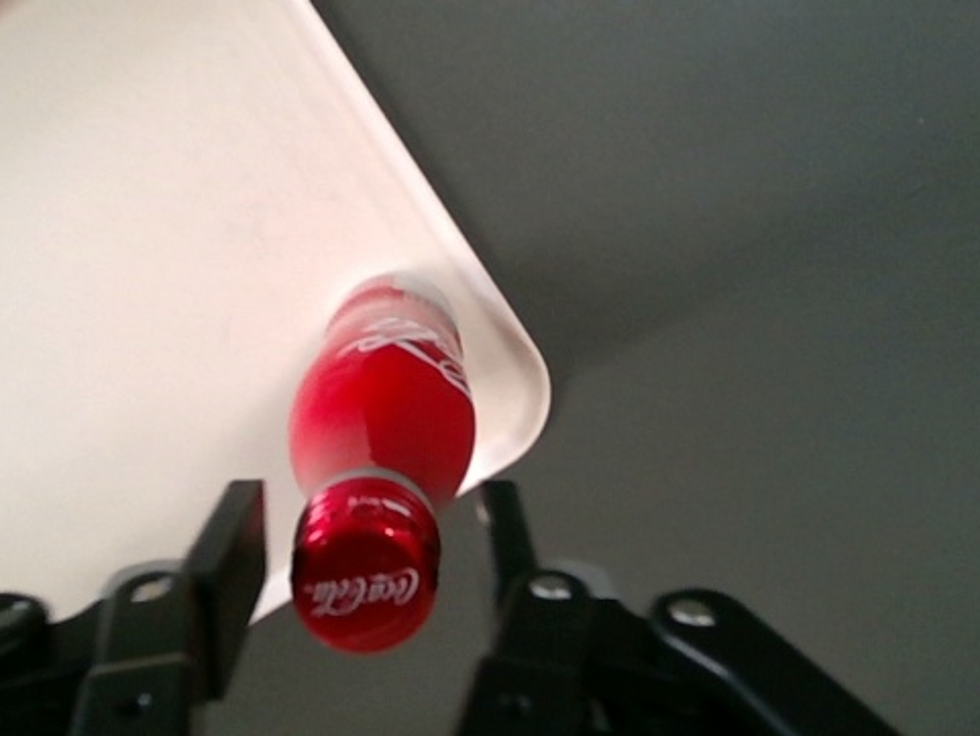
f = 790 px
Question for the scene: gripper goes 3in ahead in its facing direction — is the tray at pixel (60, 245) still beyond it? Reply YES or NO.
YES.
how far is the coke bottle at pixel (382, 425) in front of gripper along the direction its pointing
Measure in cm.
2.9
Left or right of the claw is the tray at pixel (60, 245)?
left
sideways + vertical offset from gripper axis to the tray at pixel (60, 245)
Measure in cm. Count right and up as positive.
(-13.0, 3.5)
